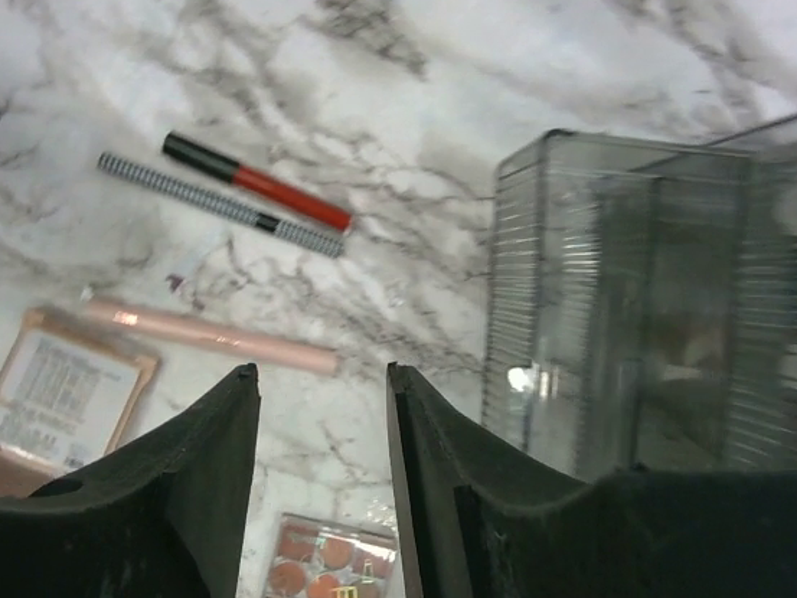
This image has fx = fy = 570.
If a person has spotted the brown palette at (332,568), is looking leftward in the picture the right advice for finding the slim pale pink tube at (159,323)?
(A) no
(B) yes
B
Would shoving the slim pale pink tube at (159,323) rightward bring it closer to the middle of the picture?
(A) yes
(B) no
A
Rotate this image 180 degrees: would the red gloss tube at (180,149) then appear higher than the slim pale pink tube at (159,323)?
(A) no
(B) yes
A
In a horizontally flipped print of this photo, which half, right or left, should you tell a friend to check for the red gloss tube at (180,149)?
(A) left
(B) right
B
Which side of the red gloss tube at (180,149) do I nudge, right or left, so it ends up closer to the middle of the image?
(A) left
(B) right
A
